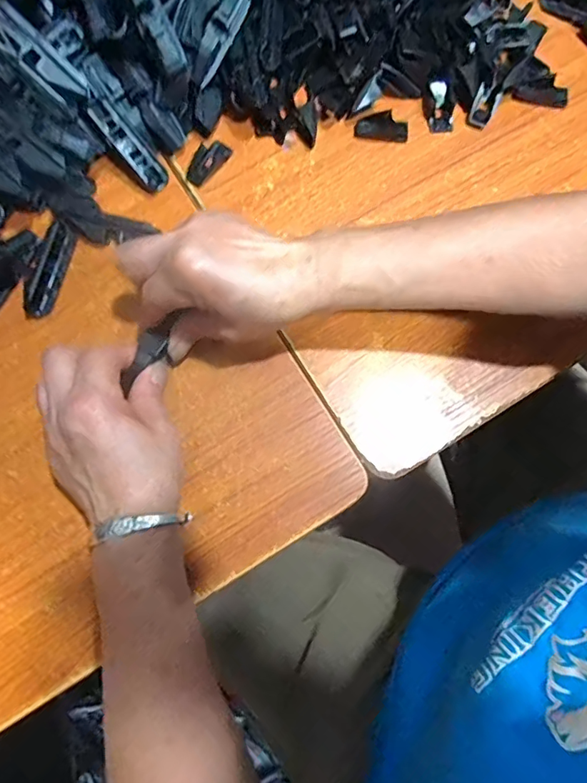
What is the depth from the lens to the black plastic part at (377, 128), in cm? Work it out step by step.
Opposite edges: (354, 126), (408, 128)
Actual span across the line of sight ≈ 4.3 cm
Span in pixels = sqrt((408 - 354)^2 + (128 - 126)^2) = 54 px
Focal length ≈ 500 px
Distance from the camera = focal length * actual span / span in pixels = 500 * 4.3 / 54 = 39.8 cm
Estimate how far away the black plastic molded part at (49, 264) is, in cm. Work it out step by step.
Opposite edges: (64, 224), (29, 318)
Actual span across the line of sight ≈ 7.5 cm
Span in pixels = sqrt((64 - 29)^2 + (318 - 224)^2) = 100 px
Distance from the camera = focal length * actual span / span in pixels = 500 * 7.5 / 100 = 37.5 cm
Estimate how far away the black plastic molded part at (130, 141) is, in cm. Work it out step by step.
Opposite edges: (89, 105), (164, 187)
Actual span across the line of sight ≈ 8.5 cm
Span in pixels = sqrt((164 - 89)^2 + (187 - 105)^2) = 111 px
Distance from the camera = focal length * actual span / span in pixels = 500 * 8.5 / 111 = 38.3 cm
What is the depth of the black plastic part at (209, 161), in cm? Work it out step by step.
Opposite edges: (222, 143), (188, 181)
Actual span across the line of sight ≈ 4.1 cm
Span in pixels = sqrt((222 - 188)^2 + (181 - 143)^2) = 51 px
Distance from the camera = focal length * actual span / span in pixels = 500 * 4.1 / 51 = 40.2 cm
